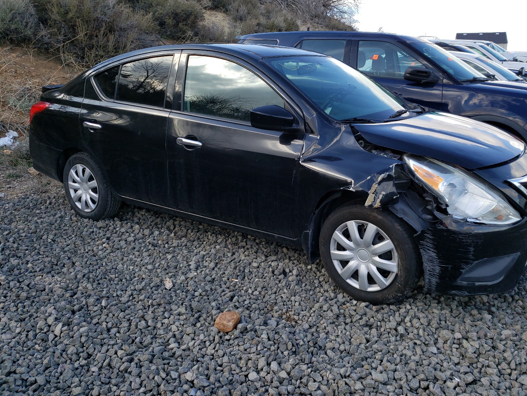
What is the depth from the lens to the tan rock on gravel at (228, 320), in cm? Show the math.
Opposite edges: (214, 321), (239, 321)
True span across the view ≈ 16.2 cm
Apparent span = 239 − 214 = 25 px
Focal length ≈ 450 px
Depth = focal length × true span ÷ apparent span = 450 × 16.2 ÷ 25 = 291.6 cm
